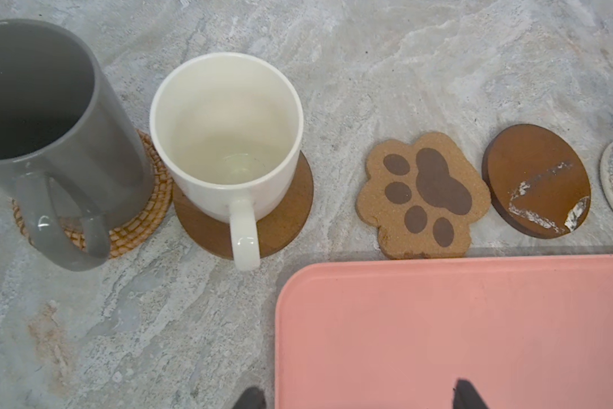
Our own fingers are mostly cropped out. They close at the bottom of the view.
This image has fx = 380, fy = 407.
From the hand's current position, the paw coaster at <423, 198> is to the right.
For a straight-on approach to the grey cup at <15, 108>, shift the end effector 20.0 cm to the left and 2.3 cm up.
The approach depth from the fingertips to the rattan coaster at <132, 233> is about 16.9 cm.
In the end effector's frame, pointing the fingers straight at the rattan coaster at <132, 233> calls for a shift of 16.0 cm to the left and 6.7 cm down.
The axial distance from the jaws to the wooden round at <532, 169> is 26.1 cm.
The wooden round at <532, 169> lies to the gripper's right.
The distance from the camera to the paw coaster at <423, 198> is 33.0 cm.
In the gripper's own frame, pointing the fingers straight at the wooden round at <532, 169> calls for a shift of 16.8 cm to the right and 6.2 cm down.
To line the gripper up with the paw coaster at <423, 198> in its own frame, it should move 6.1 cm to the right and 7.2 cm down.
